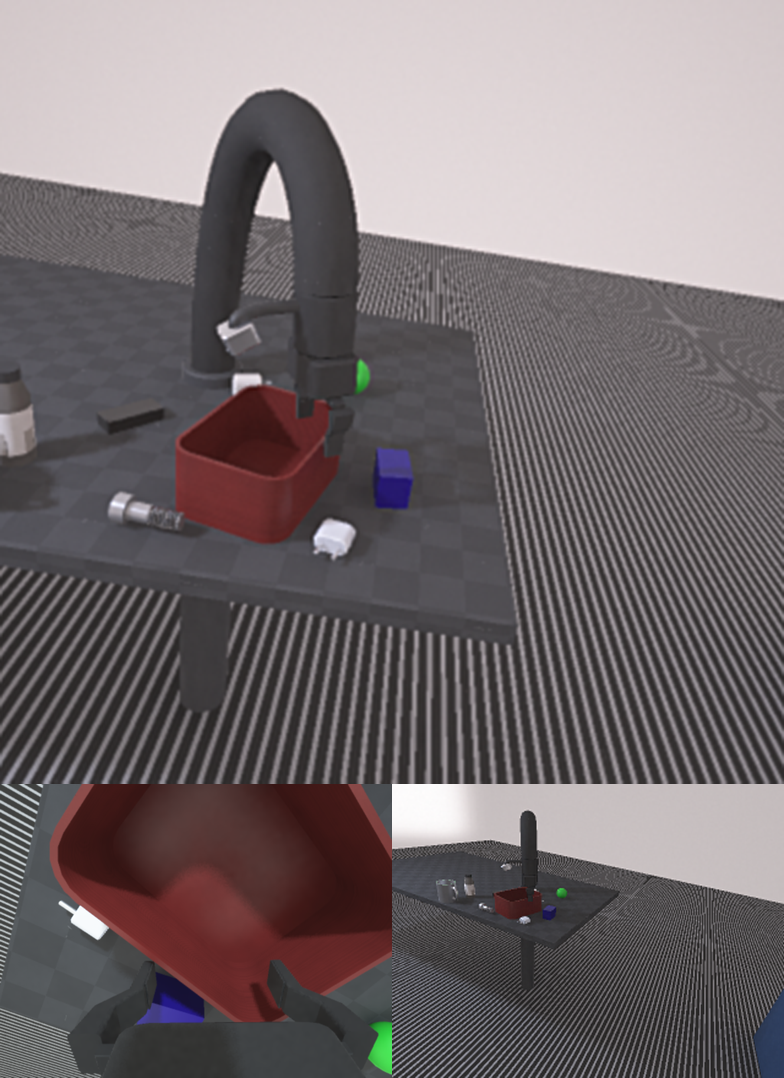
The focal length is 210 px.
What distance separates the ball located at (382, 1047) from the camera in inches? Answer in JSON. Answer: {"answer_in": 9.4}
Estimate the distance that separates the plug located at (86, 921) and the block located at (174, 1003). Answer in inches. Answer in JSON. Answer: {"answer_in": 4.5}
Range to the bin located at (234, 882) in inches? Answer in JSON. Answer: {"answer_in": 7.5}
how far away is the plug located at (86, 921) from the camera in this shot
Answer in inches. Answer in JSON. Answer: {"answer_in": 7.5}
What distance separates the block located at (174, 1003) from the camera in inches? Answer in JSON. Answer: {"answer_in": 8.3}
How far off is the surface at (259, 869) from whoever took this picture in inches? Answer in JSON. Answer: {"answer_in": 7.3}
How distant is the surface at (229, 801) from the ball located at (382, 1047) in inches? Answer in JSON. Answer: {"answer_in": 12.0}
